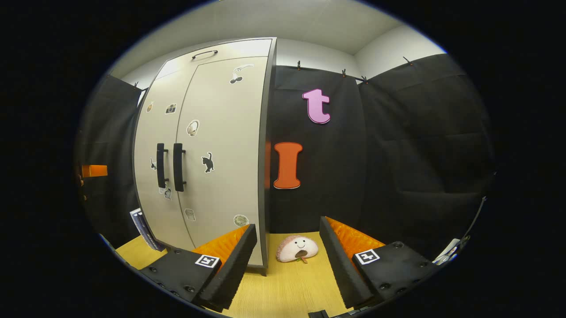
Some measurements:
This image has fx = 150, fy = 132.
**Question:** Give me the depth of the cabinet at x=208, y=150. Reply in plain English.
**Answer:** About 13.0 inches.

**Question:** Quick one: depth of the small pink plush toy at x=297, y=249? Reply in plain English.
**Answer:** The small pink plush toy at x=297, y=249 sits about 20.4 inches away.

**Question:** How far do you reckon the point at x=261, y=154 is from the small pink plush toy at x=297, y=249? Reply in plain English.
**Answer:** About 19.9 inches, straight-line.

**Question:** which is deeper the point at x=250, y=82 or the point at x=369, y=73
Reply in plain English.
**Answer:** My answer is the point at x=369, y=73.

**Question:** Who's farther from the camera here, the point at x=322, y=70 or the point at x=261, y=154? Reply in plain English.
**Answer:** The point at x=322, y=70 lies farther out.

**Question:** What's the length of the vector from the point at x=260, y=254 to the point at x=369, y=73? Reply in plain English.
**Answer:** They're about 65.4 inches apart.

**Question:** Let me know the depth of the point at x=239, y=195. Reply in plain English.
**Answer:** Estimated at 13.7 inches.

